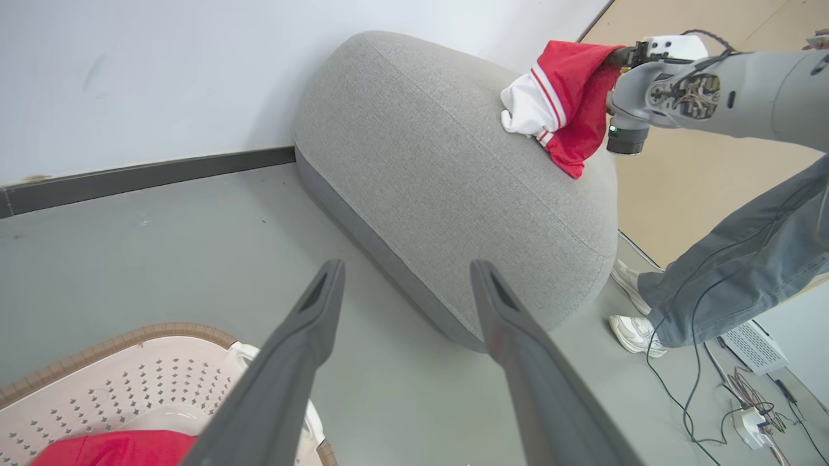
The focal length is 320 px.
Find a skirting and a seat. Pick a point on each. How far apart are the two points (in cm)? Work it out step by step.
Skirting: at (149, 175), depth ≈ 46.5 cm
Seat: at (440, 162), depth ≈ 43.1 cm
Difference in the image plane ≈ 43.1 cm
Depth difference = 46.5 - 43.1 = 3.4 cm
Total distance = sqrt(difference in the image plane^2 + depth difference^2) = sqrt(43.1^2 + 3.4^2) = 43.2 cm
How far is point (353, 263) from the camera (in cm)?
59.7
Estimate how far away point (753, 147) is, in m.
1.324
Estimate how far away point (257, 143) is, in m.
0.581
